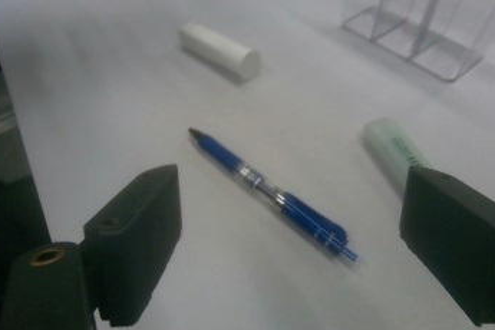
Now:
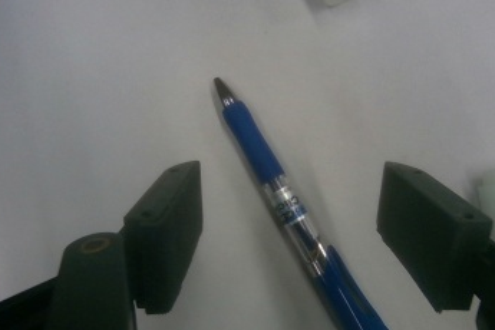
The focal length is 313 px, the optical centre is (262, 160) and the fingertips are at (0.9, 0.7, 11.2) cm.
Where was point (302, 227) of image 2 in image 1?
[261, 187]
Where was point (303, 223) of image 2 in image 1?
[261, 183]
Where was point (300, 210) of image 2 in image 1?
[256, 176]
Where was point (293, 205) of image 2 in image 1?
[251, 175]
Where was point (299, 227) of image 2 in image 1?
[259, 188]
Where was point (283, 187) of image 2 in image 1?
[242, 168]
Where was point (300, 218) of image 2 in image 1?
[257, 181]
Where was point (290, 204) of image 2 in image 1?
[249, 175]
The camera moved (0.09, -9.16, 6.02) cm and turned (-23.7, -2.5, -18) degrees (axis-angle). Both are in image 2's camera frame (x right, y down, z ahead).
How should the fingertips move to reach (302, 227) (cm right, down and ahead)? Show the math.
Match in image 1: (261, 187)
Lens distortion: small
With the camera's turn undone = (261, 187) rotated by (23.7, 2.5, 18) degrees = (287, 56)
Disparity in y = 56 - 227 = -171 px
Pixels from centre = 56 - 160 = -104 px
Depth = (focal length * move down - pixels from centre * move ahead) / disparity = (313 * (-9.16) - (-104) * 6.02) / (-171) = (-2867.08 - (-626.08)) / (-171) = -2241 / (-171) = 13.1 cm
Right of the camera = (x - centre x) * depth / focal length = (302 - 262) * 13.1 / 313 = 1.7 cm
Down from the camera = (y - centre y) * depth / focal length = (227 - 160) * 13.1 / 313 = 2.8 cm
From the fingertips = (right, down, depth) - fingertips = (1.7, 2.8, 13.1) - (0.9, 0.7, 11.2) = (0.8, 2.1, 1.9) cm
If I closed now, would that point be between the fingertips? no
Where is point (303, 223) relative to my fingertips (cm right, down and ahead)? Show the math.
Match in image 1: (261, 183)
Lens distortion: small
With the camera's turn undone = (261, 183) rotated by (23.7, 2.5, 18) degrees = (289, 52)
Disparity in y = 52 - 223 = -171 px
Pixels from centre = 52 - 160 = -108 px
Depth = (focal length * move down - pixels from centre * move ahead) / disparity = (313 * (-9.16) - (-108) * 6.02) / (-171) = (-2867.08 - (-650.16)) / (-171) = -2216.92 / (-171) = 13.0 cm
Right of the camera = (x - centre x) * depth / focal length = (303 - 262) * 13.0 / 313 = 1.7 cm
Down from the camera = (y - centre y) * depth / focal length = (223 - 160) * 13.0 / 313 = 2.6 cm
From the fingertips = (right, down, depth) - fingertips = (1.7, 2.6, 13.0) - (0.9, 0.7, 11.2) = (0.8, 1.9, 1.8) cm
If I closed now, would that point be between the fingertips? no
